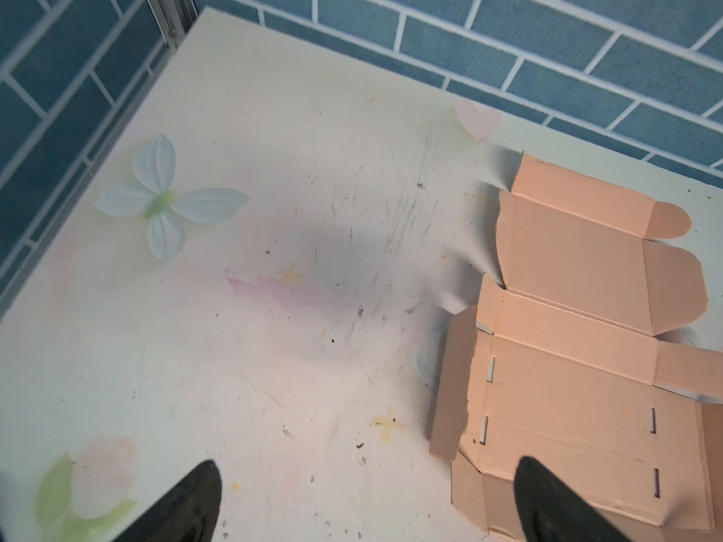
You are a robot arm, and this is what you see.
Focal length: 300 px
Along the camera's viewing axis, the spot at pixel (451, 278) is 277 millimeters out.
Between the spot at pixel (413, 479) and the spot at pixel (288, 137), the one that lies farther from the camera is the spot at pixel (288, 137).
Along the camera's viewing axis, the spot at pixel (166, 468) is 202 millimeters out.
